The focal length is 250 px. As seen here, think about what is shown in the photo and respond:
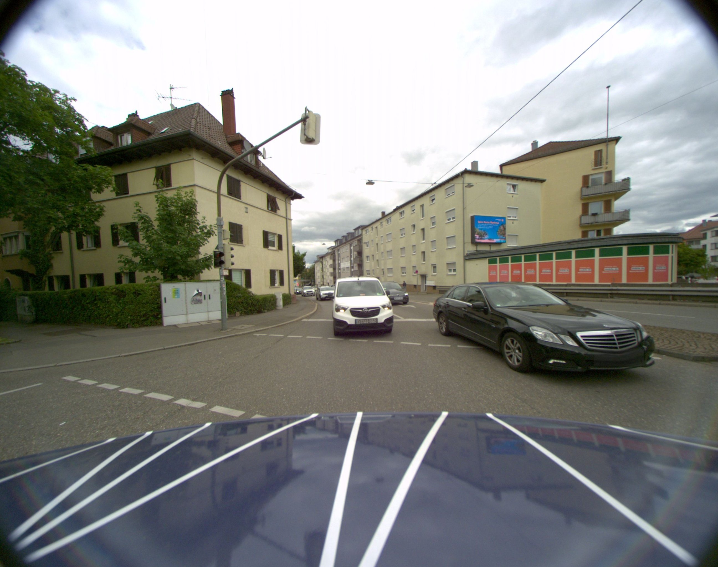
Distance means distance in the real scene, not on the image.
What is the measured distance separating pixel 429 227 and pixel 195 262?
84.9 feet

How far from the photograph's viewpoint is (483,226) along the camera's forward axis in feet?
83.2

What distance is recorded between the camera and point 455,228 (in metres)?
27.0

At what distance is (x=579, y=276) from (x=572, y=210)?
15918 millimetres

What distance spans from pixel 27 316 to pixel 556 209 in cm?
4347

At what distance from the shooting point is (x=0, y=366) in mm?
6052

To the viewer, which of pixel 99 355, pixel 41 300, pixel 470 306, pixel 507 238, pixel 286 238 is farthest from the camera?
pixel 507 238

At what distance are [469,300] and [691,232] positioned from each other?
117396 mm

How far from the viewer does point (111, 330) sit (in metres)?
9.74

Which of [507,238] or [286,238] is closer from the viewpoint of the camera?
[286,238]

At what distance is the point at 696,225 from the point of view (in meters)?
74.8

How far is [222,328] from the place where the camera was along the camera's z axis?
9.87 metres

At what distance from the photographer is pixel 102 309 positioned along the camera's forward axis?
9.98 meters

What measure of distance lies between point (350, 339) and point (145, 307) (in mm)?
8127

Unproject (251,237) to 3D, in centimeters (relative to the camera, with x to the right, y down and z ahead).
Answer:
(-749, -334, 1734)

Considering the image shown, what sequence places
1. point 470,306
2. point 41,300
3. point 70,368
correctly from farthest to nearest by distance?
point 41,300, point 70,368, point 470,306

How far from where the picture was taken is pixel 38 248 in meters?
17.6

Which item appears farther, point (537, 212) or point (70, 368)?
point (537, 212)

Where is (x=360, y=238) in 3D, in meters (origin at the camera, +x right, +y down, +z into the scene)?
(0.02, -10.83, 57.13)

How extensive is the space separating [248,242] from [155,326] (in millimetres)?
8380

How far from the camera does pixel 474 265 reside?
24811mm

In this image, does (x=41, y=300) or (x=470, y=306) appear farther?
(x=41, y=300)

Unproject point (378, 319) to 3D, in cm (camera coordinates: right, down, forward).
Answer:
(54, 99, 761)
